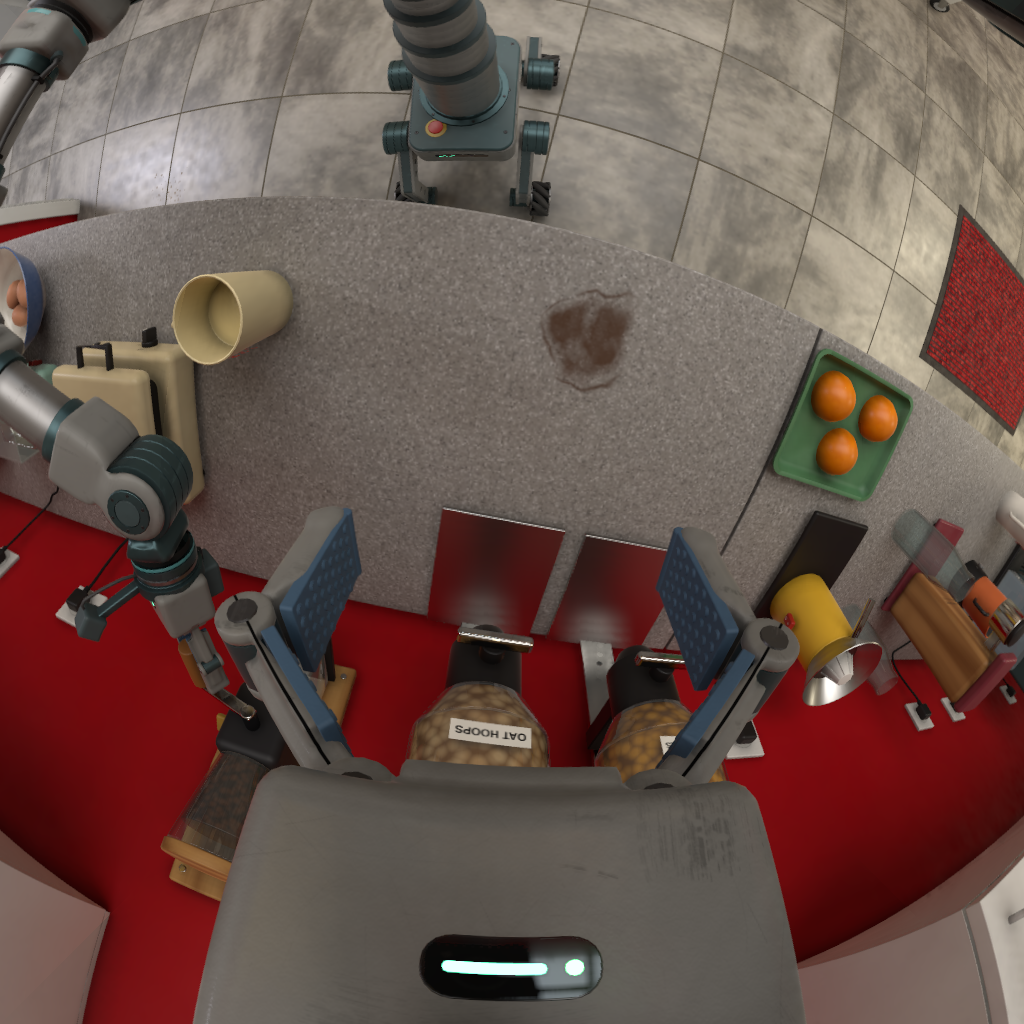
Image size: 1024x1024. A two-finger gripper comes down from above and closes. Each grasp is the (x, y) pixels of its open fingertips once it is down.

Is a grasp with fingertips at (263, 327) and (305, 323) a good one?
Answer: No

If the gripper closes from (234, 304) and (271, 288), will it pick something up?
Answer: Yes

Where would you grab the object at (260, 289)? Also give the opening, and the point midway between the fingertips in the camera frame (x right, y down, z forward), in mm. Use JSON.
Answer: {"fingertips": [[235, 304], [252, 263]], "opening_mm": 50, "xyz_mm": [-282, -240, 372]}

